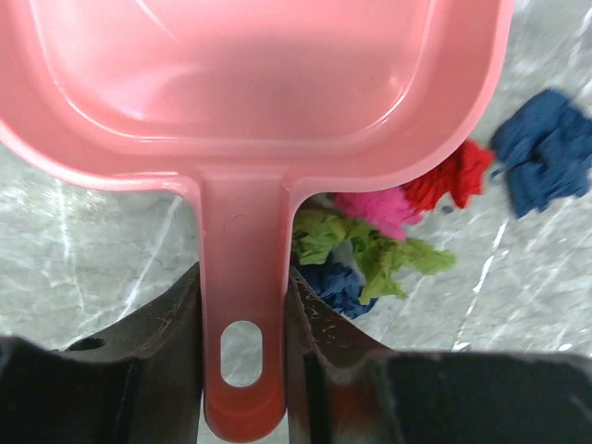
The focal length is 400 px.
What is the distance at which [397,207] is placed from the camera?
0.506 feet

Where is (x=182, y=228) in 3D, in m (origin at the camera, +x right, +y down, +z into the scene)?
(-0.050, 0.003, 0.172)

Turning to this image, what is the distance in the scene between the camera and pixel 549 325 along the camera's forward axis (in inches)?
10.17

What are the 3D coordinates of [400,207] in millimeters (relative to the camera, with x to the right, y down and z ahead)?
(39, -5, 155)

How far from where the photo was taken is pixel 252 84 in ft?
0.439

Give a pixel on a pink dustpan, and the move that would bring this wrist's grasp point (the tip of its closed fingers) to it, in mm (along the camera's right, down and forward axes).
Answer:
(243, 92), offset (0, -62, -14)

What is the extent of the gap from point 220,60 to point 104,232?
8.7 centimetres

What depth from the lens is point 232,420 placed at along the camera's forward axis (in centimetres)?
11.8

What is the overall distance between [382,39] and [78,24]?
9.7 cm

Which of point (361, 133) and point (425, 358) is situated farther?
point (361, 133)

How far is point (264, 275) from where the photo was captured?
0.115 m

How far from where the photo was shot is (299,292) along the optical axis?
0.110 metres

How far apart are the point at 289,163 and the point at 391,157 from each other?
3.1cm

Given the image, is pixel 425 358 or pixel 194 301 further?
pixel 194 301

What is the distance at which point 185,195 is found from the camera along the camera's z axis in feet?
0.353

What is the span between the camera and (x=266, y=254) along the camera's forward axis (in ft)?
0.373

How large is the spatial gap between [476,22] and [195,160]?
89mm

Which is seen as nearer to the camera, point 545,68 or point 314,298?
point 314,298
